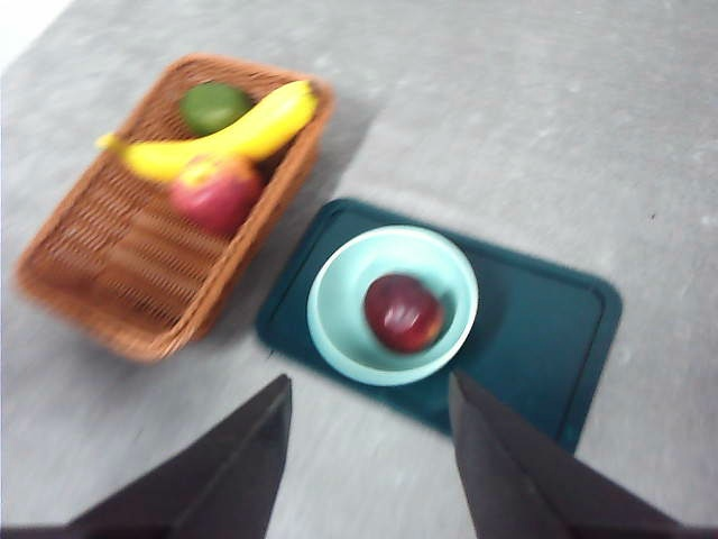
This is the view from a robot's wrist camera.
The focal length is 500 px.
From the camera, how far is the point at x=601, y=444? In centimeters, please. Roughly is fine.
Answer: roughly 35 centimeters
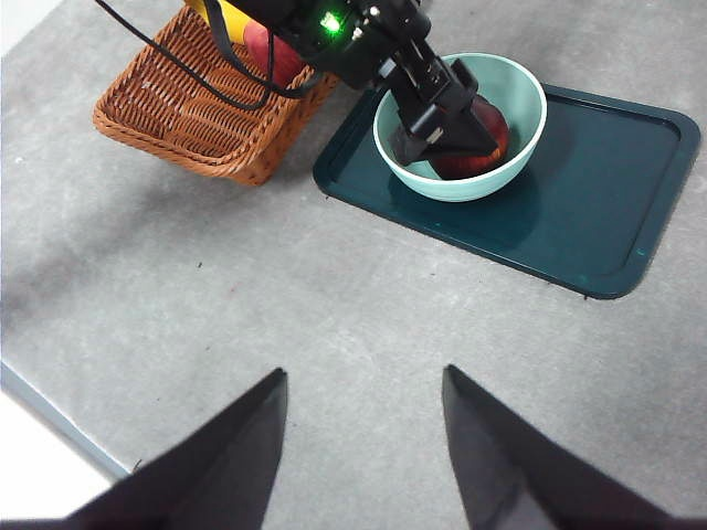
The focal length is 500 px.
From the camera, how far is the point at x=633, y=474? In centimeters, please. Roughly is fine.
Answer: roughly 28 centimeters
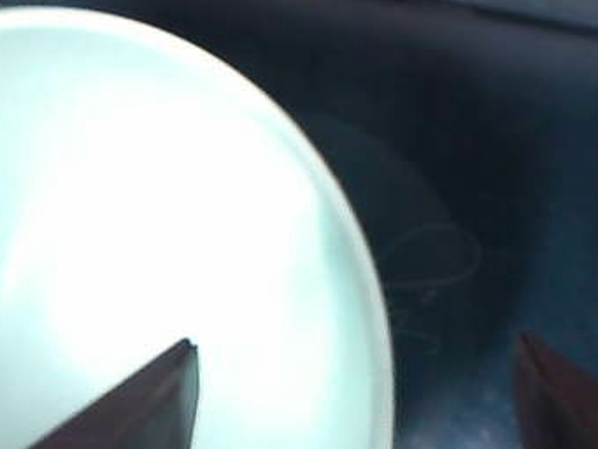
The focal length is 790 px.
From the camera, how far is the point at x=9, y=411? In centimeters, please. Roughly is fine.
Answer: roughly 18 centimeters
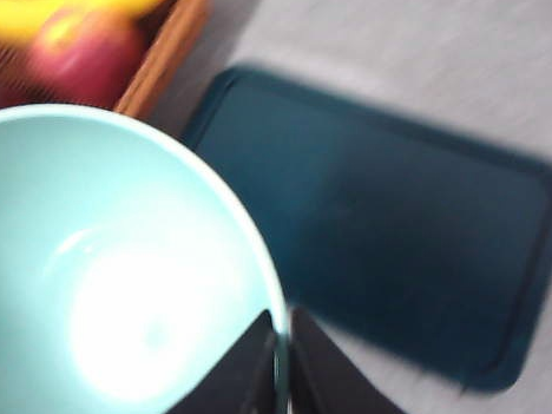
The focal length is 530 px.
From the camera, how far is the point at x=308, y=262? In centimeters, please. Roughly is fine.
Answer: roughly 36 centimeters
